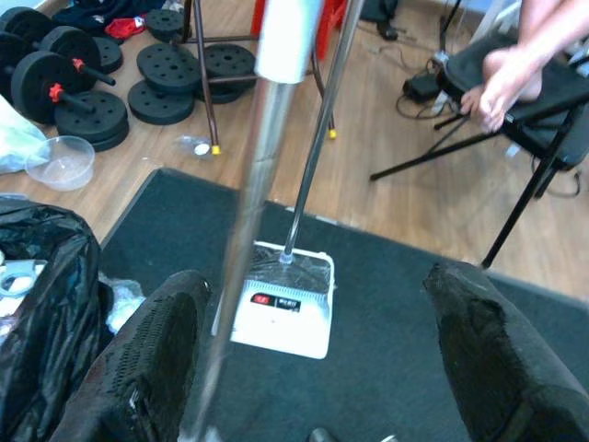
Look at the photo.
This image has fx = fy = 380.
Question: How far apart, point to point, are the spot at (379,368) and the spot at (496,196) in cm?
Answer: Roughly 79 centimetres in a straight line.

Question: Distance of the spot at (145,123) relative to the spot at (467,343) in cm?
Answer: ~124 centimetres

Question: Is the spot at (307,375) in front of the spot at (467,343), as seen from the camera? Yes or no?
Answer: no

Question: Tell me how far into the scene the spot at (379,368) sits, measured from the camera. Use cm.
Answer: About 85 centimetres from the camera.

